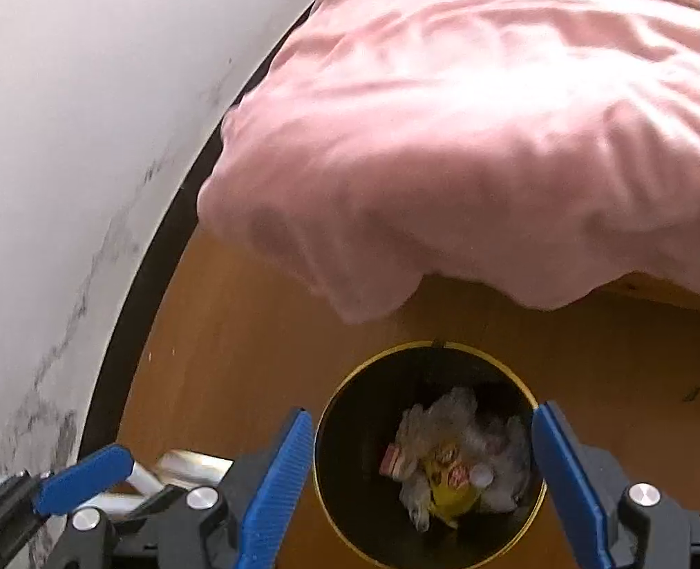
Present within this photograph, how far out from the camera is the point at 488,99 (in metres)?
0.290

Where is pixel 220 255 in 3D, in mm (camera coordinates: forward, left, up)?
(984, 313, 71)

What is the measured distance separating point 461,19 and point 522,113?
0.658ft

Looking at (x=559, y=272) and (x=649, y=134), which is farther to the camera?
(x=559, y=272)

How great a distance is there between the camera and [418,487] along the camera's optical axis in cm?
52.2

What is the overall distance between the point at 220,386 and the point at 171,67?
0.783 meters

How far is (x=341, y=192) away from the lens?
1.061 feet

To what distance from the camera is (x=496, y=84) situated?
0.305m

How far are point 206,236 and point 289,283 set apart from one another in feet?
1.088

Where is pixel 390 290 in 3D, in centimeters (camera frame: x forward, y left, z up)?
(43.4, -4.1, -0.6)

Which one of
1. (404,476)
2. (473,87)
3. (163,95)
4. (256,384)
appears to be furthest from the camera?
(163,95)

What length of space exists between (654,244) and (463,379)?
0.946 feet

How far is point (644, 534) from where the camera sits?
53 millimetres

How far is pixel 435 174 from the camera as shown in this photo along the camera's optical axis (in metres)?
0.283

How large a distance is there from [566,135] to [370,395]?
0.357 meters

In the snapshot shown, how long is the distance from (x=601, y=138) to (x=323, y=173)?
0.208 metres

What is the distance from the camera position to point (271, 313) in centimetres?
84.4

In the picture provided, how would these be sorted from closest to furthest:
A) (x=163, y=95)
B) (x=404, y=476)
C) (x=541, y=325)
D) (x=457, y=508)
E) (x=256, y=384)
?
(x=457, y=508)
(x=404, y=476)
(x=541, y=325)
(x=256, y=384)
(x=163, y=95)

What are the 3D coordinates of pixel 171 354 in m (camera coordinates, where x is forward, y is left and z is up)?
(0.928, 0.424, -0.155)

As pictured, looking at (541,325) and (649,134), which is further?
(541,325)

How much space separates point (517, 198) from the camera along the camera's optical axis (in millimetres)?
269

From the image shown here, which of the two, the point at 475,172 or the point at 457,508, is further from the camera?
the point at 457,508

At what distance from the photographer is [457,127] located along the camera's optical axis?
281mm
